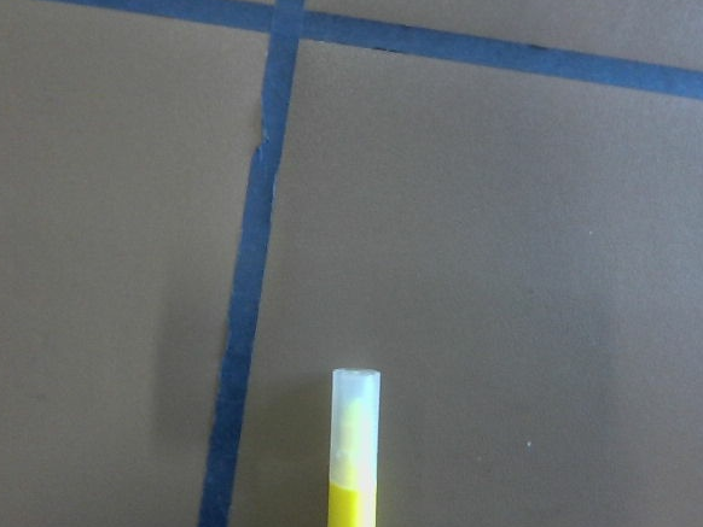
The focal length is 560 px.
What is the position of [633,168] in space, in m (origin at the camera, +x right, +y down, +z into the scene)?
(0.101, -0.034, 0.202)

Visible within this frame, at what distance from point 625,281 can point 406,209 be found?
3.23 inches

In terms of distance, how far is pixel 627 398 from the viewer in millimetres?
200

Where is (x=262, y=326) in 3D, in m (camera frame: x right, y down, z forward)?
(-0.031, 0.022, 0.192)

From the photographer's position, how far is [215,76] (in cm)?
19.3

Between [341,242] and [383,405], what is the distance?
0.058m

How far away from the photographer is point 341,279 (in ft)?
0.637

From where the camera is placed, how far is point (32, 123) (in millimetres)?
189

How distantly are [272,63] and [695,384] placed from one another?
18.8 centimetres

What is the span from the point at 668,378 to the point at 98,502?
7.96 inches

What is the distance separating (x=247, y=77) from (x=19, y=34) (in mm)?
80

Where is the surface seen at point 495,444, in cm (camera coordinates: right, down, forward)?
(5.0, 6.3, 19.6)

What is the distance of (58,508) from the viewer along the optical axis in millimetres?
185

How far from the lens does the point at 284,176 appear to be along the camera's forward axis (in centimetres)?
19.4

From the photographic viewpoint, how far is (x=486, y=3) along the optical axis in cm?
20.1

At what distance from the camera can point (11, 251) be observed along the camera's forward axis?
187 mm

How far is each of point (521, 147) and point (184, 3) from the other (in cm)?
12.9

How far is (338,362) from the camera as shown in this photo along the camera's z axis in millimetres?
193
